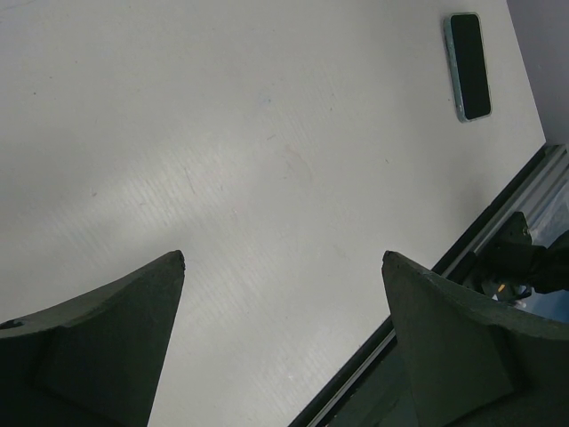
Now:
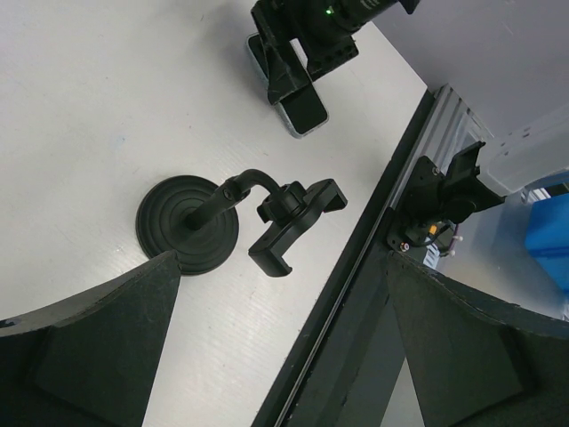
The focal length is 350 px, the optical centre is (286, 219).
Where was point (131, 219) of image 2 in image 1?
[251, 185]
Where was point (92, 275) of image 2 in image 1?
[201, 230]
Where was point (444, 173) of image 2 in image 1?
[532, 235]
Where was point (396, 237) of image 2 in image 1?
[470, 284]
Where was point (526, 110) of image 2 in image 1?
out of view
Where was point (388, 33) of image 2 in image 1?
[528, 71]
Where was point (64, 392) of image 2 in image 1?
on the gripper
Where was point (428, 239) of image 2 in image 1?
[495, 297]
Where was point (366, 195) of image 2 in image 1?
[458, 233]
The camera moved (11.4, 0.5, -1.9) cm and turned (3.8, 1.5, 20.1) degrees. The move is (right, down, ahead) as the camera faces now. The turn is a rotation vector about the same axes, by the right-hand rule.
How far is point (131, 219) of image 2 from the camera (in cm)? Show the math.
Same point in image 1: (251, 185)
Lens distortion: small
Corrected for the turn = (251, 185) rotated by (-3.8, -1.5, -20.1) degrees = (236, 223)
Shift in x = 236 - 131 = 105 px
Pixels from centre = 236 - 286 = -50 px
Depth = (focal length * move right - pixels from centre * move ahead) / shift = (350 * 11.4 - (-50) * (-1.9)) / 105 = (3990 - 95) / 105 = 3895 / 105 = 37.1 cm
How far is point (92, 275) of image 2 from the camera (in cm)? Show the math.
Same point in image 1: (201, 230)
Lens distortion: small
Corrected for the turn = (201, 230) rotated by (-3.8, -1.5, -20.1) degrees = (204, 284)
Shift in x = 204 - 92 = 112 px
Pixels from centre = 204 - 286 = -82 px
Depth = (focal length * move right - pixels from centre * move ahead) / shift = (350 * 11.4 - (-82) * (-1.9)) / 112 = (3990 - 155.8) / 112 = 3834.2 / 112 = 34.2 cm
